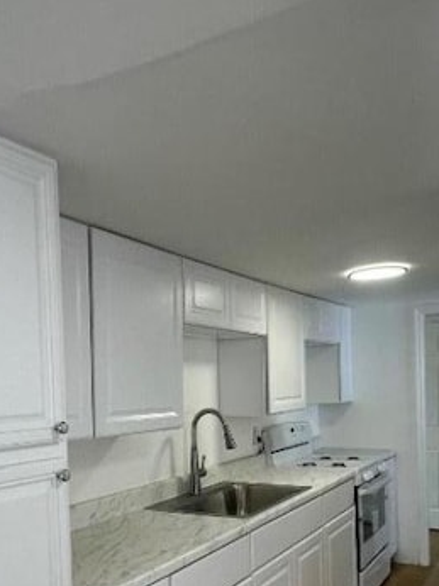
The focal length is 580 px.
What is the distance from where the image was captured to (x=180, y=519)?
2.42 m

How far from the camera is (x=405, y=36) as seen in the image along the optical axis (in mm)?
1177

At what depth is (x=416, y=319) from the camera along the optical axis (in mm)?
4602

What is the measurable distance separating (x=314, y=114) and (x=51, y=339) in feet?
2.67

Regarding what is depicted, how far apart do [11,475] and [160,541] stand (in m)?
0.97

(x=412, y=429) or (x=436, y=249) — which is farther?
(x=412, y=429)

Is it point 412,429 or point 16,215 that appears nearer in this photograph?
point 16,215

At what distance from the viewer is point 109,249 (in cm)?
224

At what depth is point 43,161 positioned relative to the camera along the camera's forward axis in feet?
5.07

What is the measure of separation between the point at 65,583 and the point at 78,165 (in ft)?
3.65

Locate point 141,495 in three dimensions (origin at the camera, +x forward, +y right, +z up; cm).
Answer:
(270, -39, -101)

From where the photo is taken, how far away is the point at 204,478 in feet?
10.5

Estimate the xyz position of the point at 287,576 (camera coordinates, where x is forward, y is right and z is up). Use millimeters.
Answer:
(2601, 321, -1359)

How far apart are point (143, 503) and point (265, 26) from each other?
222 centimetres

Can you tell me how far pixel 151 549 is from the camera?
76.0 inches

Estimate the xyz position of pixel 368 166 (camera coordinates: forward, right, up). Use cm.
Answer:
(182, 41, 33)

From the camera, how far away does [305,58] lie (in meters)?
1.22

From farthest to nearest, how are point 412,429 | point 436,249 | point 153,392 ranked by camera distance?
point 412,429, point 436,249, point 153,392

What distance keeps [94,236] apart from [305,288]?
200 centimetres

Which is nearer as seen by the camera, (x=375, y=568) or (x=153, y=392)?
(x=153, y=392)

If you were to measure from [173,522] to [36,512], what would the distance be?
46.3 inches

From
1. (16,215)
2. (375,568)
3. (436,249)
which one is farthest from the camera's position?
(375,568)

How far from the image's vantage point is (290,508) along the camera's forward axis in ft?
8.84
